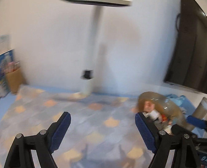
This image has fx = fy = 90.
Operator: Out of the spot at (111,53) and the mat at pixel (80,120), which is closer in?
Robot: The mat at pixel (80,120)
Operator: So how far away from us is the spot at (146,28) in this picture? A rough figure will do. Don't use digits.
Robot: Thirty-three centimetres
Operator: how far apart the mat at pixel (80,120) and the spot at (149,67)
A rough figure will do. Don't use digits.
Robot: Forty centimetres
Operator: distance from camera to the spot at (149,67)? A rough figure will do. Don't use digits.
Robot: Forty-four centimetres
